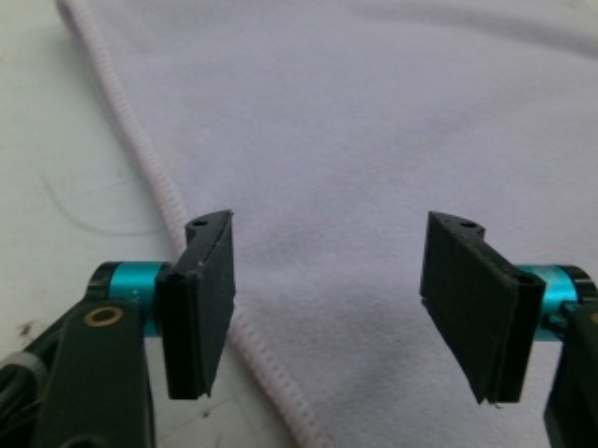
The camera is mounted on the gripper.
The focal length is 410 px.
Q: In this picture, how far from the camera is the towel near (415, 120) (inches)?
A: 7.7 inches.
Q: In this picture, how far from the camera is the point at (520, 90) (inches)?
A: 9.3 inches.
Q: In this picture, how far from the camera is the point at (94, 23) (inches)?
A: 7.4 inches.
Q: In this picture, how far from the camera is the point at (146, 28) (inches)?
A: 7.7 inches.
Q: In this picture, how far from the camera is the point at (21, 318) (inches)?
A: 4.2 inches.
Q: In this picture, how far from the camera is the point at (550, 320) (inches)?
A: 2.9 inches.
